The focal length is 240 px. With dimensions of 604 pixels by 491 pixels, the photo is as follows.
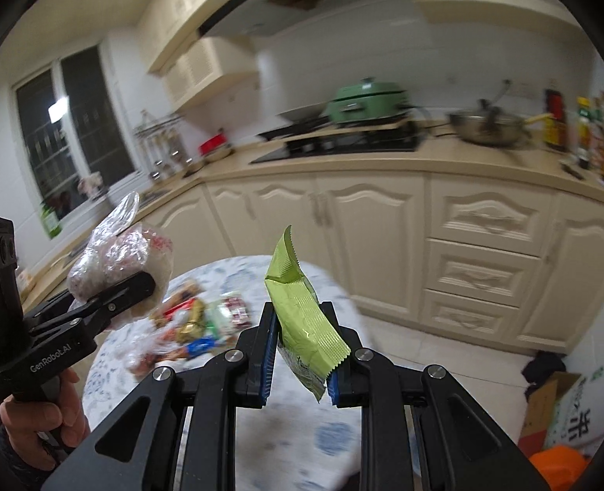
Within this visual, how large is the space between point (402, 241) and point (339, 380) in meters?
0.766

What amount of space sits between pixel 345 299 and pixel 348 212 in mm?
524

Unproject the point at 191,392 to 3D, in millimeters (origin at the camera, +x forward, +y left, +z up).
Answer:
(62, 36, -48)

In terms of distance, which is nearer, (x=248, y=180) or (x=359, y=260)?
(x=359, y=260)

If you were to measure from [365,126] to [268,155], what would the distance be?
55.1 cm

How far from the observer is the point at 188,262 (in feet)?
4.360

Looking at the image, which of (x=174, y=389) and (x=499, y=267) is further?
(x=499, y=267)

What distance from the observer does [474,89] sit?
0.676 metres

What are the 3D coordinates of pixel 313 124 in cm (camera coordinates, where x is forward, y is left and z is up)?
(88.6, -4.7, 49.0)

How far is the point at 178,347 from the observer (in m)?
0.346

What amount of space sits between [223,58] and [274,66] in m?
0.323

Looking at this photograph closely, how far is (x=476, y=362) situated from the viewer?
2.442 ft

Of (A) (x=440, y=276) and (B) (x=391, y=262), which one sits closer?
(A) (x=440, y=276)

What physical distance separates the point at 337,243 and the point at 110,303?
2.901 feet

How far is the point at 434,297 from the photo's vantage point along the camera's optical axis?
805mm

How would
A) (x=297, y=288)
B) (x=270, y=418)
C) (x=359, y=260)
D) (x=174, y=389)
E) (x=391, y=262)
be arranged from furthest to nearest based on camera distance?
(x=359, y=260) → (x=391, y=262) → (x=270, y=418) → (x=297, y=288) → (x=174, y=389)

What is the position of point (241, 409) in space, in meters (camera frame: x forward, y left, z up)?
(0.241, 0.074, -0.202)

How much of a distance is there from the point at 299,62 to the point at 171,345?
56.95 inches

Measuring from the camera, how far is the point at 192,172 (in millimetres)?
1549

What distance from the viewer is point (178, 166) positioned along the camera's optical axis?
5.445ft

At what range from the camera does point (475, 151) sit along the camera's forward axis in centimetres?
54.5

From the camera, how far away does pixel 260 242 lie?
1283 mm

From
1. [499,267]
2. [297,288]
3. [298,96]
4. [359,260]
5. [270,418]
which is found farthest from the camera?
[298,96]
